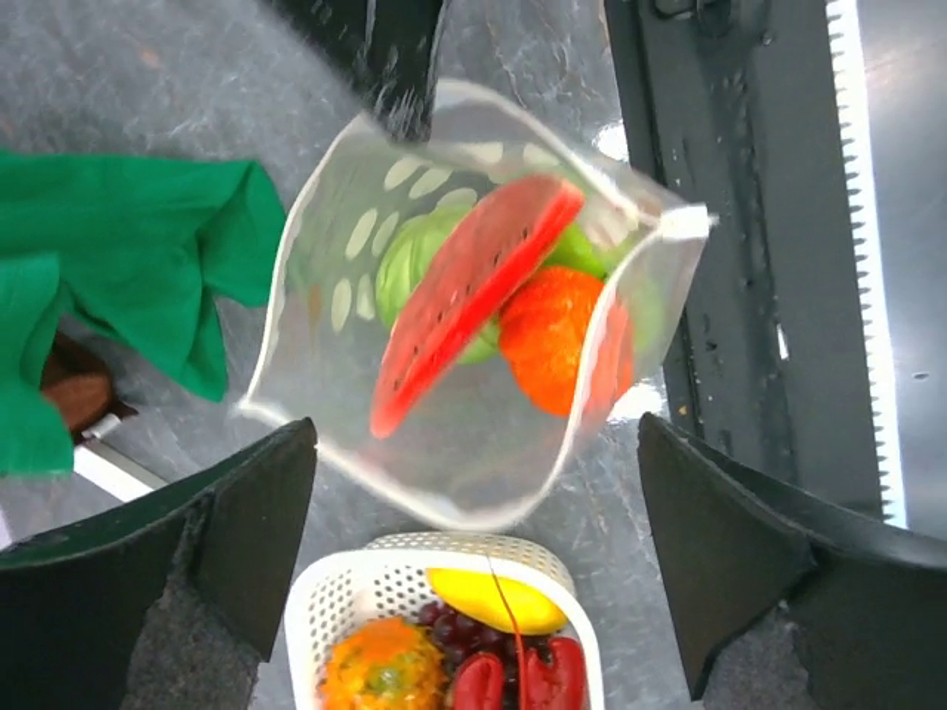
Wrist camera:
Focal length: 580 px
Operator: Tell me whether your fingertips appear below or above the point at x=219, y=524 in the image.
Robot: above
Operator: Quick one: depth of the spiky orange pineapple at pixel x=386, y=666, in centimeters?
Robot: 43.8
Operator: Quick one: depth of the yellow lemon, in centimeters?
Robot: 43.3
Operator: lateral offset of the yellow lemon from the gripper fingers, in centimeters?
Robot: 0.6 left
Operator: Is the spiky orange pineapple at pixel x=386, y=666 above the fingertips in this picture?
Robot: no
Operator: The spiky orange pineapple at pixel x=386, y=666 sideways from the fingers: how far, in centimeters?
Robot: 7.1 left
